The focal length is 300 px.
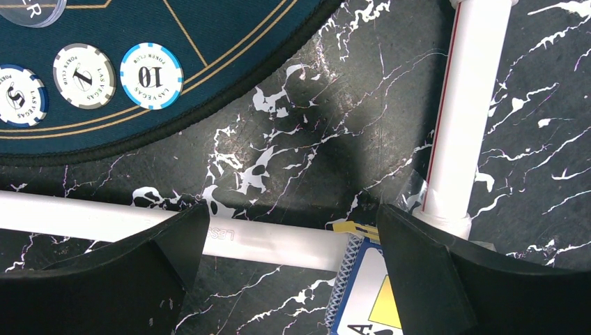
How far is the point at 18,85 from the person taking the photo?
0.638ft

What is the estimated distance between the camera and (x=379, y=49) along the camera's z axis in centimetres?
18.2

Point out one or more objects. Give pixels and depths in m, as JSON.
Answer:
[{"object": "white pipe", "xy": [279, 244], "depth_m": 0.191}, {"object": "playing card", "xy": [363, 289], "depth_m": 0.162}]

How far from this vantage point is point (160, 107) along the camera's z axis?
0.192 metres

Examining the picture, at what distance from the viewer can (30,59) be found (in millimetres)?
193

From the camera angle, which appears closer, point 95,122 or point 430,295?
point 430,295

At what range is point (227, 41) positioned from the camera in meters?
0.182

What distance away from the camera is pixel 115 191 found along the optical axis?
0.216 meters

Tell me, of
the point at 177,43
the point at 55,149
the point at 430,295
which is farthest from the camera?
the point at 55,149

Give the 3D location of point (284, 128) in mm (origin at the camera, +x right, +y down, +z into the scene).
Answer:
(-8, -27, 197)

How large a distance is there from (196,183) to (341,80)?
11.9 cm

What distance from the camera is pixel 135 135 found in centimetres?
20.0

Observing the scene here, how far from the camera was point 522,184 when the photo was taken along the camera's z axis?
19.6cm

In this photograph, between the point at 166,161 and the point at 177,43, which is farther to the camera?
the point at 166,161

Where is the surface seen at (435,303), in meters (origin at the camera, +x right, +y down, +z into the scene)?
(0.041, 0.039, 0.089)

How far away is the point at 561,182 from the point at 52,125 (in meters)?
0.340

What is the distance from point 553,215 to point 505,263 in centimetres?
17.4

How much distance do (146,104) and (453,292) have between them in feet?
0.630
